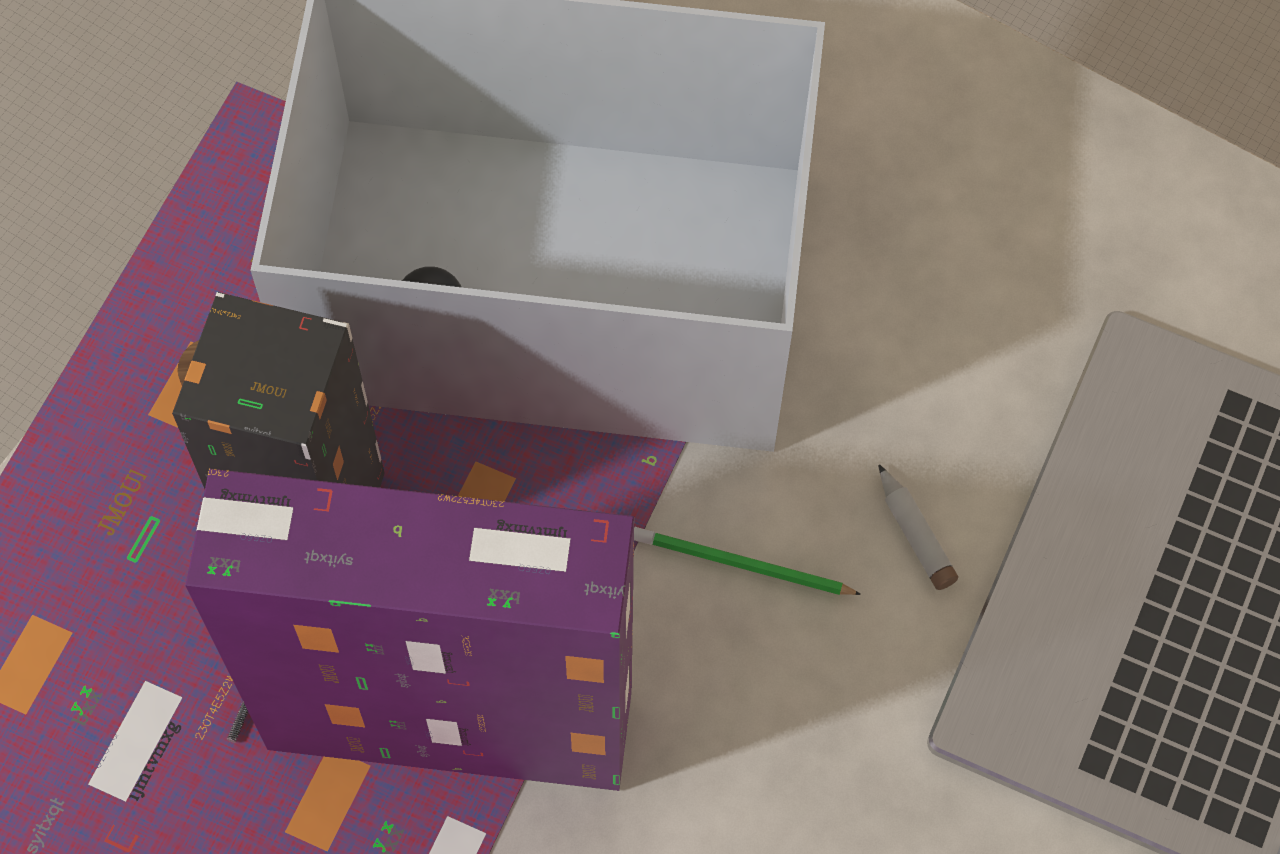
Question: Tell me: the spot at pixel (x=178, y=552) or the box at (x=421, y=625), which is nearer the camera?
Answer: Closer: the box at (x=421, y=625)

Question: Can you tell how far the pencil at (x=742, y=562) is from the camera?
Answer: It's about 1.42 m away.

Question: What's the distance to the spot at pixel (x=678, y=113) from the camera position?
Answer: About 1.49 m.

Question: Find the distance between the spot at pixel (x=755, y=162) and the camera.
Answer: It's 1.53 m away.

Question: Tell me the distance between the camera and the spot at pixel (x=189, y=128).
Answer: Maybe 2.53 m.

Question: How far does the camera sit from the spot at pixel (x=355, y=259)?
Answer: Roughly 1.50 m from the viewpoint.

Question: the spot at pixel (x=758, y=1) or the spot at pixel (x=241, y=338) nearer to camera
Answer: The spot at pixel (x=241, y=338) is nearer the lens.

